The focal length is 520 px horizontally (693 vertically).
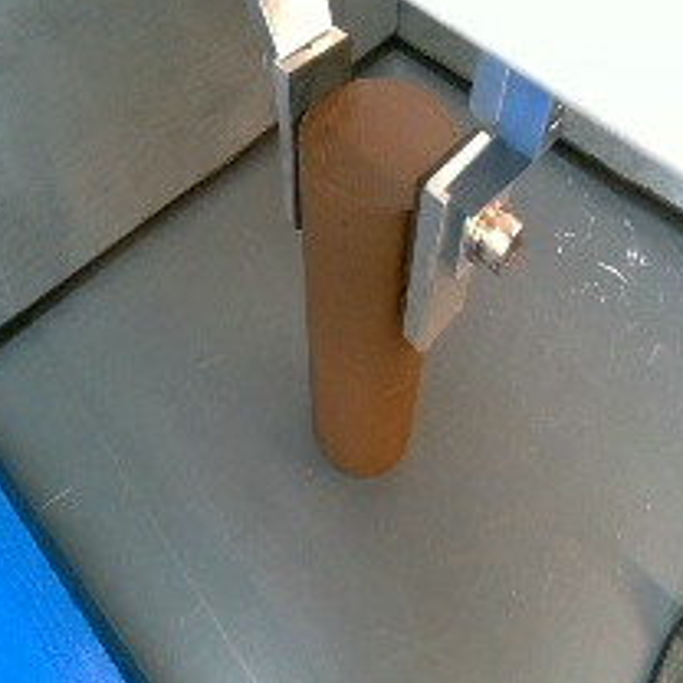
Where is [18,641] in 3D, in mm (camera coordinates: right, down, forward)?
(-78, 55, 121)

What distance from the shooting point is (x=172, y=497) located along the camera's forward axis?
193mm

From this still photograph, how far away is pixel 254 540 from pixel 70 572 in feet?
0.198

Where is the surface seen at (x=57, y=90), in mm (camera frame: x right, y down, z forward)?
(-128, -85, 231)

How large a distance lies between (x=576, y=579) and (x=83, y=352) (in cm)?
21.0

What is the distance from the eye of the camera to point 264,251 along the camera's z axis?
25.4cm

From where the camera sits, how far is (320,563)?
181 mm

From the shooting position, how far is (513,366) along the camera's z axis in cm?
22.2

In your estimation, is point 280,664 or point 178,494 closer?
point 280,664

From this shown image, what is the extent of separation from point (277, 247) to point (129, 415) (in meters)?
0.092

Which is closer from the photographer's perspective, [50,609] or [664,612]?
[50,609]

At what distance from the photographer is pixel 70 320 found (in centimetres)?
23.4

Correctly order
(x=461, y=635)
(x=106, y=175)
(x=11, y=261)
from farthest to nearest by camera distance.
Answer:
(x=106, y=175) > (x=11, y=261) > (x=461, y=635)

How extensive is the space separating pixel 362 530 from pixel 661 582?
0.105m

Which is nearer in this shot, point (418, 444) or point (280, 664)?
point (280, 664)

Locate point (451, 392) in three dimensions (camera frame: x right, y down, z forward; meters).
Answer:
(0.046, 0.016, 0.215)

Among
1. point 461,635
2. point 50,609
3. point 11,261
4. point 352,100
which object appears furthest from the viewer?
point 11,261

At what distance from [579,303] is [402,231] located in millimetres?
143

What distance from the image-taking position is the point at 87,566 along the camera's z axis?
180 mm

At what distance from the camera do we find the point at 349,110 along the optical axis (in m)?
0.147

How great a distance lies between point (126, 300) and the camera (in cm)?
24.0

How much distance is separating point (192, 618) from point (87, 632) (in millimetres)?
54

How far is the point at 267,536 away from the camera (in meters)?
0.186
